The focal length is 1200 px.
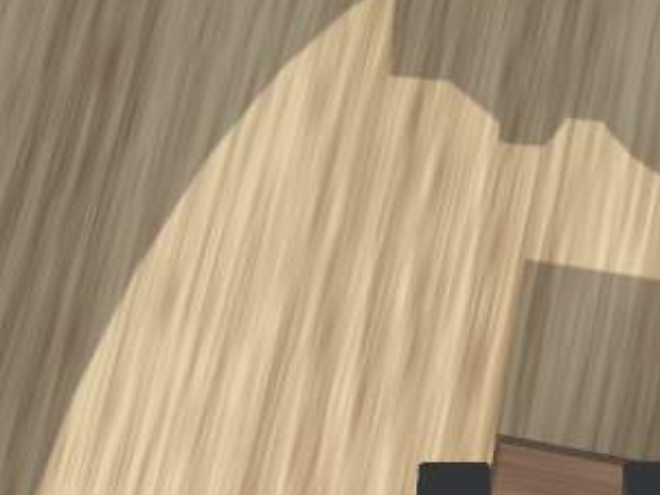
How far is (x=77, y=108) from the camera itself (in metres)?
0.306

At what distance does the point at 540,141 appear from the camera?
26.9cm

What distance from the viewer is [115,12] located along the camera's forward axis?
1.012 feet

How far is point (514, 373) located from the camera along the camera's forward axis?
262mm

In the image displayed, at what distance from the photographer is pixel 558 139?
0.268 meters

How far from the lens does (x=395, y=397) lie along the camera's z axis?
26.9 cm

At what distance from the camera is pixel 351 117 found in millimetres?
284

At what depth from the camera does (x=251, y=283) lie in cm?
28.4

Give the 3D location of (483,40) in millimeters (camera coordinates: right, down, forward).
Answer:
(36, -49, 278)

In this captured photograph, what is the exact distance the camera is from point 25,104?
0.311 meters
